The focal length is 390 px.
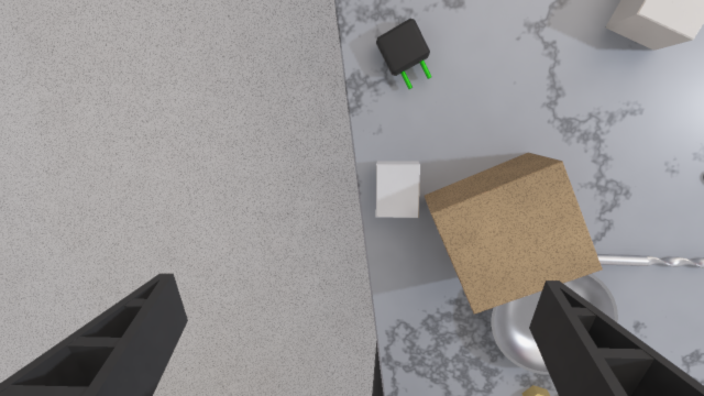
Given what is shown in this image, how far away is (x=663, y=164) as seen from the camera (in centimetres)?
35.3

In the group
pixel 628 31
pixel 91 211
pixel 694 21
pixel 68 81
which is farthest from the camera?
pixel 91 211

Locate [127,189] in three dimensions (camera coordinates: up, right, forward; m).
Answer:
(0.028, -0.755, 1.304)

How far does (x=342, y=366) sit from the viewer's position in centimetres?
134.9

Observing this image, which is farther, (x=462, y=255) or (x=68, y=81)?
(x=68, y=81)

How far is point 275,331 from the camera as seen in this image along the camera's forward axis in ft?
4.428

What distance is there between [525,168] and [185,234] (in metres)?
1.232

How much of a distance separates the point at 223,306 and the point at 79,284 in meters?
0.540

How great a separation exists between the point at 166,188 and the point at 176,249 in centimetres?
21.0

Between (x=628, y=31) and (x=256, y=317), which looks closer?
(x=628, y=31)

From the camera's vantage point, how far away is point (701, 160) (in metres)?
0.349

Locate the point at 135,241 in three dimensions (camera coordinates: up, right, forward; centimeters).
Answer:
(-15.0, -74.5, 133.9)

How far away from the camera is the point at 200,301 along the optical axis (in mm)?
1358

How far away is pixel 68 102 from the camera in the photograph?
4.149 feet

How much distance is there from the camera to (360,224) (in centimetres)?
124.0

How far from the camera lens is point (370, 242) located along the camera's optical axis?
0.398 meters

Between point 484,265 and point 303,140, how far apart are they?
3.152ft
